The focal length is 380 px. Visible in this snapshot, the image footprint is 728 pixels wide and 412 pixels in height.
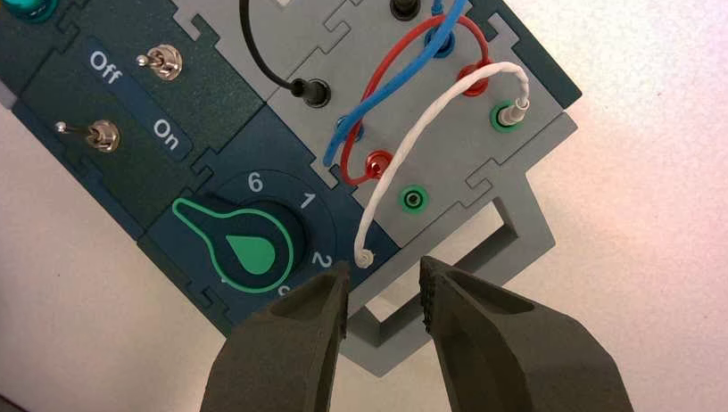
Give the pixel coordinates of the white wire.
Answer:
(420,126)

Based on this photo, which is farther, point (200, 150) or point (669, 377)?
point (669, 377)

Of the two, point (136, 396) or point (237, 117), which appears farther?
point (136, 396)

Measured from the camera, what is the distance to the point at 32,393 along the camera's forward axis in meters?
0.358

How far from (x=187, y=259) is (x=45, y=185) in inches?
7.78

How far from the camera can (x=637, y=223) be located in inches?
10.12

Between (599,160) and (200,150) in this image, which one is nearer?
(200,150)

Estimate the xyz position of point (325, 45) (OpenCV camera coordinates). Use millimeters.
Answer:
(-18, -76, 178)

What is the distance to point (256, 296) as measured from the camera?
0.206m

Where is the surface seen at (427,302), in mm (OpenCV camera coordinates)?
(22, 33, 129)

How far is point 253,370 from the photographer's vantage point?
7.0 cm

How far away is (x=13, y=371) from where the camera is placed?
1.166 ft

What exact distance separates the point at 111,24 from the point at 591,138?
0.289m

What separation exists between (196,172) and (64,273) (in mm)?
224

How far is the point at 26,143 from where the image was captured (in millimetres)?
302

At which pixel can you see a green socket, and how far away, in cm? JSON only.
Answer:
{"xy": [496, 122], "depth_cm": 17.3}

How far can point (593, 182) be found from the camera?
256mm

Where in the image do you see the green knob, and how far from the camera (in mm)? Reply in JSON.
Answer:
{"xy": [247, 250], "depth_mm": 180}

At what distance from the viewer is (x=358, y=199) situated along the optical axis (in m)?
0.190

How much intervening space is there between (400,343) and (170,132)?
164 millimetres
